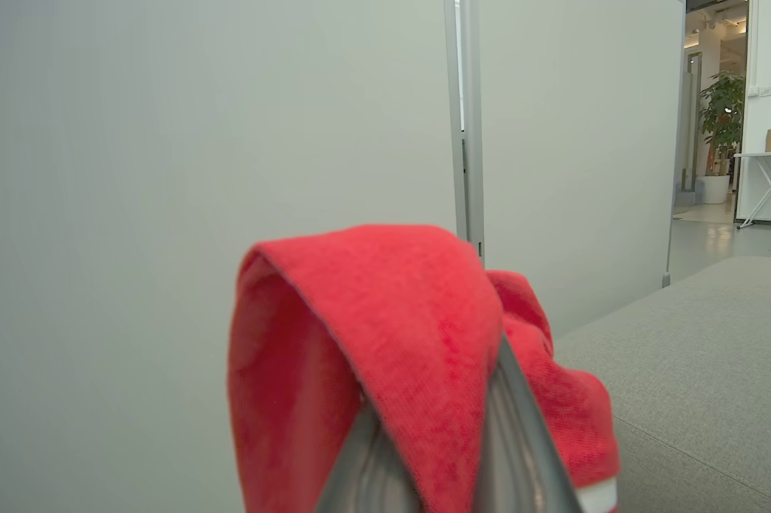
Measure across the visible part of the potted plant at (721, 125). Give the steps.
Physical span ~ 154.2 cm
Edge pixels: (720, 203), (723, 71)
Span in pixels = sqrt((723 - 720)**2 + (203 - 71)**2) = 132 px
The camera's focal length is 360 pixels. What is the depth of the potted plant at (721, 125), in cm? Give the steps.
Depth = focal length * physical span / span in pixels = 360 * 154.2 / 132 = 420.5 cm
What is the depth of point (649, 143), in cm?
121.7
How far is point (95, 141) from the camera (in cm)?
43.9
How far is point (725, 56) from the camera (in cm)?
402.1
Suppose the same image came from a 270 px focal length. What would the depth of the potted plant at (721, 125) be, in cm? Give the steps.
Depth = focal length * physical span / span in pixels = 270 * 154.2 / 132 = 315.4 cm
